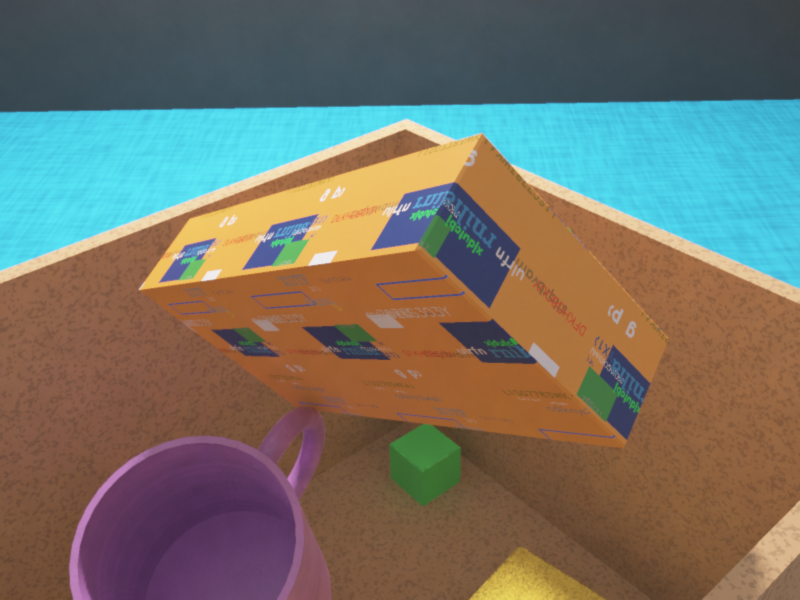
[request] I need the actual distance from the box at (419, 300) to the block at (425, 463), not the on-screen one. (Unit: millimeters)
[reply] 312
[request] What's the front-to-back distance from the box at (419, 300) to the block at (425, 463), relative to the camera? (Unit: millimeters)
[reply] 296
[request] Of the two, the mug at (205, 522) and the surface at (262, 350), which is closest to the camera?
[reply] surface at (262, 350)
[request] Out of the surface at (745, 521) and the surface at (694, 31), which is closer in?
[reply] surface at (745, 521)
